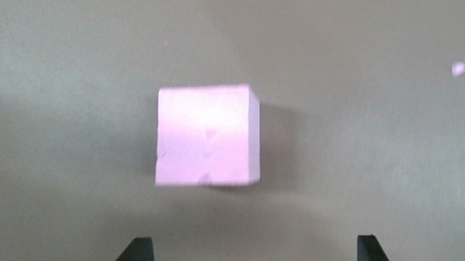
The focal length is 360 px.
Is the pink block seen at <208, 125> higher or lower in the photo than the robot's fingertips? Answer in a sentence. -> The pink block seen at <208, 125> is higher in the photo.
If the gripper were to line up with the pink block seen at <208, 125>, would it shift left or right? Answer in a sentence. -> The side of the gripper that the pink block seen at <208, 125> is on is the left.
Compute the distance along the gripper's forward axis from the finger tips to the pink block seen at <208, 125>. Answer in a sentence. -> Depth-wise, along the approach, the pink block seen at <208, 125> lies in front of the fingers by 7.2 cm.
